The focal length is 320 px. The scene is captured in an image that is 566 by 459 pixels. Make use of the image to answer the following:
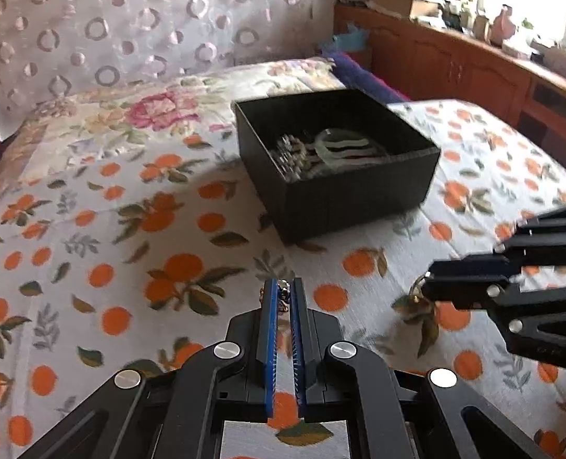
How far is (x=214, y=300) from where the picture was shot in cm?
19.2

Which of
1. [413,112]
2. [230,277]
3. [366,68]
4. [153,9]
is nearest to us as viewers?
[230,277]

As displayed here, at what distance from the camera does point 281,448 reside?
130 mm

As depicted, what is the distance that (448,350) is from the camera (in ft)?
0.538

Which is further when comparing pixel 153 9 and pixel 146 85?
pixel 153 9

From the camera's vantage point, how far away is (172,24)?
157.1 cm

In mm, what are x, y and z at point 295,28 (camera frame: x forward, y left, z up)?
(1857, -84, 1349)

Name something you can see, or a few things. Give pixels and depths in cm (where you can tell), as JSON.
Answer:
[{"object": "cluttered window cabinet", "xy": [466, 62]}, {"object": "small gold flower ornament", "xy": [283, 287]}, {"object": "black box", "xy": [351, 193], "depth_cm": 20.7}]

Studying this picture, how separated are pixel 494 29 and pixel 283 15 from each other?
132.3 cm

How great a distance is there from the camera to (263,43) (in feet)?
6.135

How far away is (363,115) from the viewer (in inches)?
11.50

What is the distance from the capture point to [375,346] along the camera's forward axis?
0.170m

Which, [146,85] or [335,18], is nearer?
[146,85]

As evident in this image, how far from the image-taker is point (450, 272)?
176 millimetres

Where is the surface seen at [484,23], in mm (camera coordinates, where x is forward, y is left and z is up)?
(1173, -1067, 1061)

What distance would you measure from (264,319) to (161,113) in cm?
105.2

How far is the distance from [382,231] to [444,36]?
1531mm

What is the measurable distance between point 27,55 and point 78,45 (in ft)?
1.181
